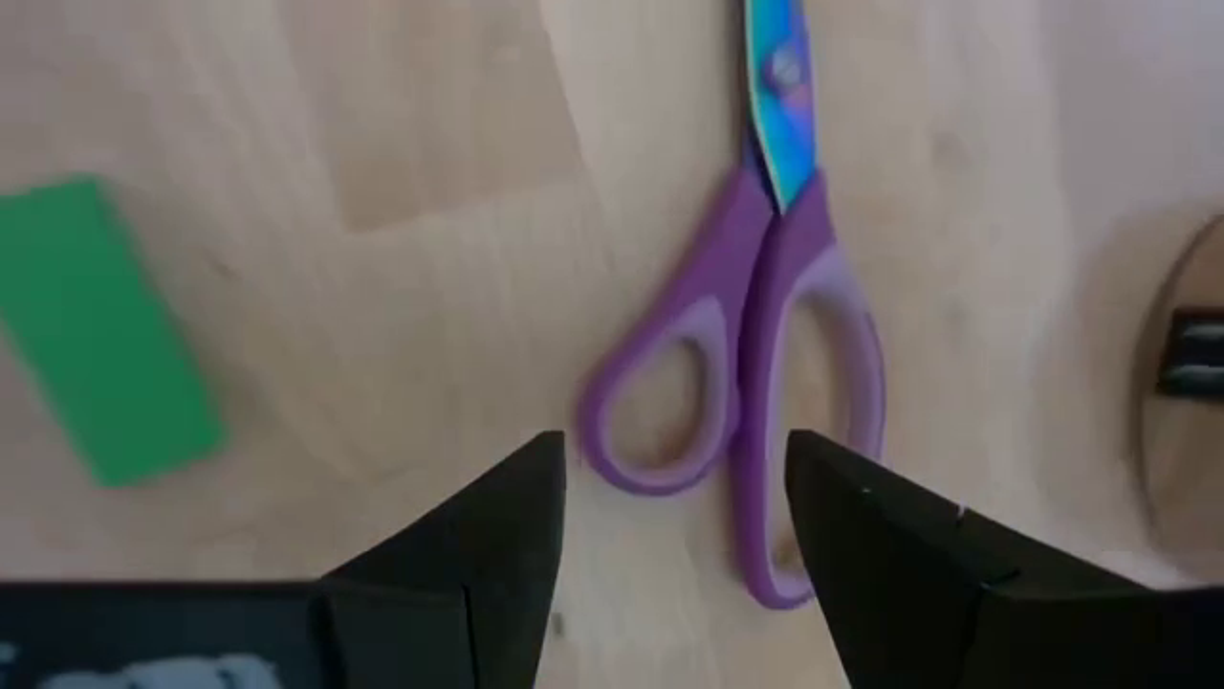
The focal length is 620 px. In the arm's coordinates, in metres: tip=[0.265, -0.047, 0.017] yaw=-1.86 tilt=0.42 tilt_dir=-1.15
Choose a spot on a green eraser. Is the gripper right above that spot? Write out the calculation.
Green eraser: at (106, 326)
Spot straight below the gripper: (620, 419)
Gap right in the image ≈ -0.091 m
Gap up in the image ≈ 0.022 m
Image right, in the arm's axes = (cos(yaw), sin(yaw)) = (cos(-1.86), sin(-1.86)) = (-0.285, -0.958)
Image up, in the arm's axes = (-sin(yaw), cos(yaw)) = (0.958, -0.285)
Move = gap right × image right + gap up × image up = -0.091 × (-0.285, -0.958) + 0.022 × (0.958, -0.285) = (0.047, 0.081) m
New position = tip + move = (0.265, -0.047) + (0.047, 0.081) = (0.312, 0.034) m
Length of the move = √(0.047² + 0.081²) = 0.094 m
Lined up (within 0.02 m)? 0.094 ≥ 0.02, so no
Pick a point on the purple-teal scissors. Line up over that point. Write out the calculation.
Purple-teal scissors: at (737, 364)
Spot straight below the gripper: (620, 419)
Gap right in the image ≈ 0.027 m
Gap up in the image ≈ 0.011 m
Image right, in the arm's axes = (cos(yaw), sin(yaw)) = (cos(-1.86), sin(-1.86)) = (-0.285, -0.958)
Image up, in the arm's axes = (-sin(yaw), cos(yaw)) = (0.958, -0.285)
Move = gap right × image right + gap up × image up = 0.027 × (-0.285, -0.958) + 0.011 × (0.958, -0.285) = (0.003, -0.029) m
New position = tip + move = (0.265, -0.047) + (0.003, -0.029) = (0.268, -0.076) m
Length of the move = √(0.003² + (-0.029)²) = 0.029 m
Already lined up (within 0.02 m)? 0.029 ≥ 0.02, so no
